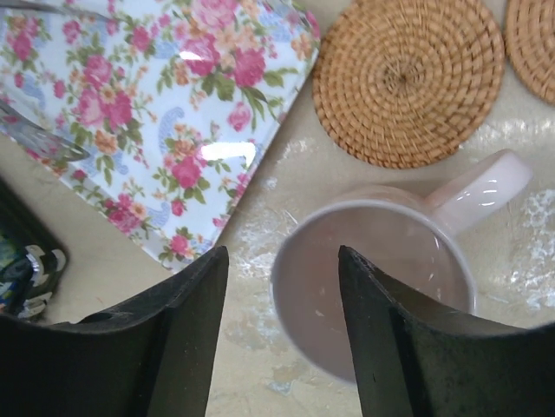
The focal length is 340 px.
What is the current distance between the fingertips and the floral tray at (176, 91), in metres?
0.174 m

